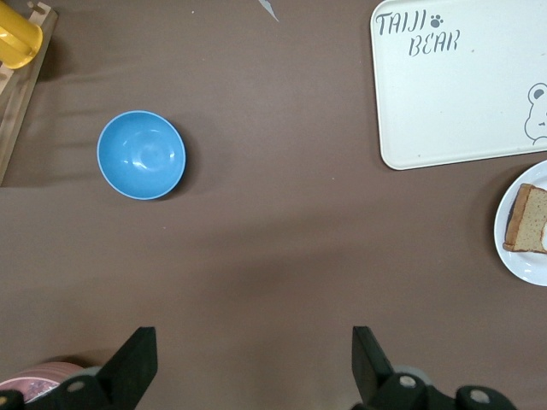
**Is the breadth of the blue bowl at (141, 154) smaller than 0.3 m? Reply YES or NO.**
YES

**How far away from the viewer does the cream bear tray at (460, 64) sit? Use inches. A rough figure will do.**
about 21 in

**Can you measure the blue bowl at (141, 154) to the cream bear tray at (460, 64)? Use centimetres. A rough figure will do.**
about 54 cm

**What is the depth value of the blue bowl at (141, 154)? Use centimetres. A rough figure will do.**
about 54 cm

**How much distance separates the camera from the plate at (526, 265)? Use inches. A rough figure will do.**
about 22 in

